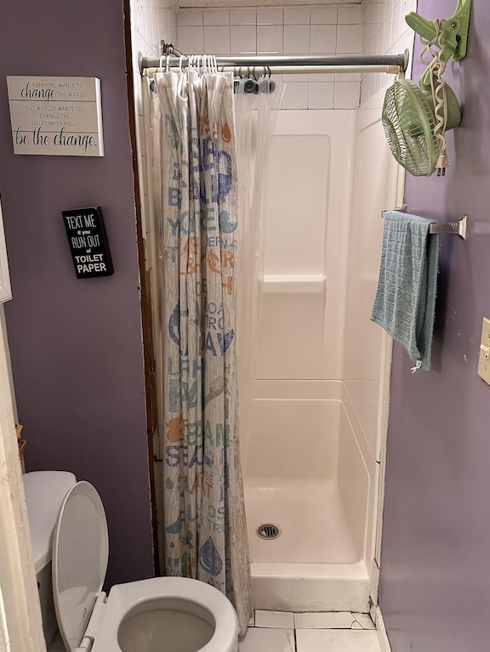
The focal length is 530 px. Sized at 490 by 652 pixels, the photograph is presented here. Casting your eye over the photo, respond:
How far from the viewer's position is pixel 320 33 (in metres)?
2.36

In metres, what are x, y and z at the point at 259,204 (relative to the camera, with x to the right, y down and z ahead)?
(0.05, -0.40, 1.75)

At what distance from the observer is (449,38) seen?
1.10m

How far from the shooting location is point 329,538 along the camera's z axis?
2.31 metres

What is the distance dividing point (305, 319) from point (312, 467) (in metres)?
0.77

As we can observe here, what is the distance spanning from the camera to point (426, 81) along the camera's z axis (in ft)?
3.87

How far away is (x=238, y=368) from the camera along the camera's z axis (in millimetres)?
1883

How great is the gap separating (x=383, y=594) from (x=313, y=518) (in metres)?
0.64

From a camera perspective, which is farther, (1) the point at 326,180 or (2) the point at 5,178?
(1) the point at 326,180

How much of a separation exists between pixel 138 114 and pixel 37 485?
1.11 m

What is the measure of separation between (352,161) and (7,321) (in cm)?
163

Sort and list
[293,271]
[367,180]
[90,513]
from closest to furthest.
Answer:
[90,513] → [367,180] → [293,271]

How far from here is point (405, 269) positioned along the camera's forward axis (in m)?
1.31

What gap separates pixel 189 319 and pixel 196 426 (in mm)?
366

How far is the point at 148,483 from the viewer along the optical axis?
1828mm

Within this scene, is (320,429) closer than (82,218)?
No

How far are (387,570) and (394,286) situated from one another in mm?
1020

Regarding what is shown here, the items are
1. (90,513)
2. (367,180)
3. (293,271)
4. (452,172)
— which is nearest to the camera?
(452,172)

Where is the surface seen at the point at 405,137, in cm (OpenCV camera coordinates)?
(37, -43, 121)

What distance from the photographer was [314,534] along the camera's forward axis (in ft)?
7.70

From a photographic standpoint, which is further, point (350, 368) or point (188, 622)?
point (350, 368)

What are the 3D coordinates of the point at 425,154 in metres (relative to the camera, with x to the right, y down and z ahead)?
(0.40, -0.38, 1.17)

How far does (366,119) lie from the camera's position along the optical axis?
2.15 m
